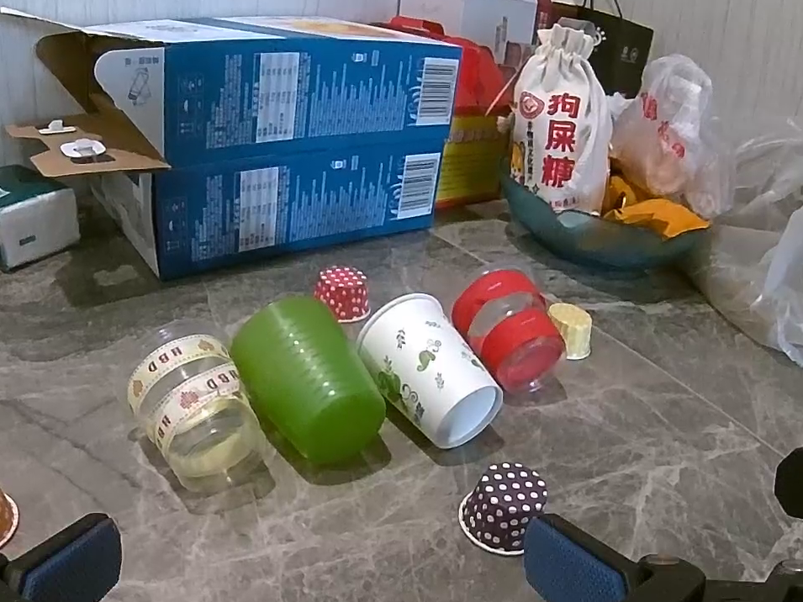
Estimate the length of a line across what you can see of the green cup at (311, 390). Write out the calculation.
True size ≈ 9.9 cm
Edges: (262, 309), (351, 455)
Apparent size = √((351 − 262)² + (455 − 309)²) = 171 px
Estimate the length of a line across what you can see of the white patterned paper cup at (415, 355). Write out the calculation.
True size ≈ 9.7 cm
Edges: (382, 308), (474, 436)
Apparent size = √((474 − 382)² + (436 − 308)²) = 158 px
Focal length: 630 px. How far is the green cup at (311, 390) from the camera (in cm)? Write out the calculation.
Distance = focal length × true size / apparent size = 630 × 9.9 / 171 = 36.5 cm
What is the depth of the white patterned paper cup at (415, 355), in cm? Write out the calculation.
Distance = focal length × true size / apparent size = 630 × 9.7 / 158 = 38.7 cm
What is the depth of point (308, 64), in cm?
47.4
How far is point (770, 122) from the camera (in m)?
0.578
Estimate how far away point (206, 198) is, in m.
0.502
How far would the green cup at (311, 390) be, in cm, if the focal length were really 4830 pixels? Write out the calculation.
Distance = focal length × true size / apparent size = 4830 × 9.9 / 171 = 279.6 cm
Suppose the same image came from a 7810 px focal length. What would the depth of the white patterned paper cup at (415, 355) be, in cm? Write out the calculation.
Distance = focal length × true size / apparent size = 7810 × 9.7 / 158 = 479.5 cm
